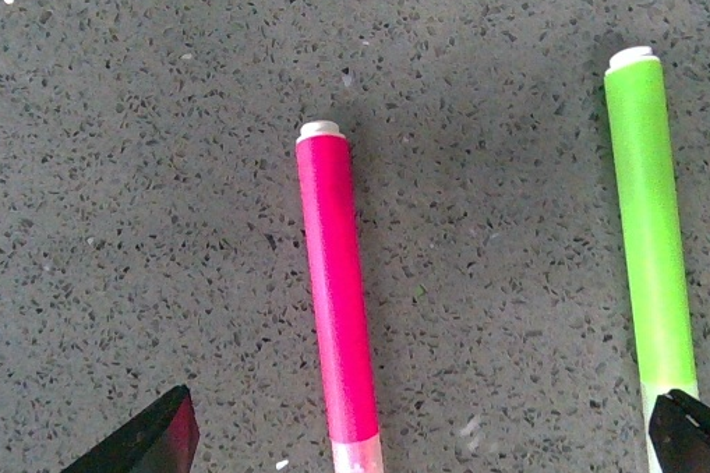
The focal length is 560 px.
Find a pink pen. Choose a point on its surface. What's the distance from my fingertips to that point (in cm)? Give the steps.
Where the fingertips would meet: pixel (411, 405), depth ≈ 10.0 cm
Pink pen: pixel (321, 148), depth ≈ 16.2 cm
Forward = object depth − fingertip depth = 16.2 − 10.0 = 6.2 cm
Right of the fingertips ≈ -2.1 cm
Down from the fingertips ≈ -6.1 cm
Distance = √(forward² + right² + down²) = √(6.2² + (-2.1)² + (-6.1)²) = 8.9 cm
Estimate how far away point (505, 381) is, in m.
0.169
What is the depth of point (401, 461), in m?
0.173
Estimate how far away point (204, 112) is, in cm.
18.0
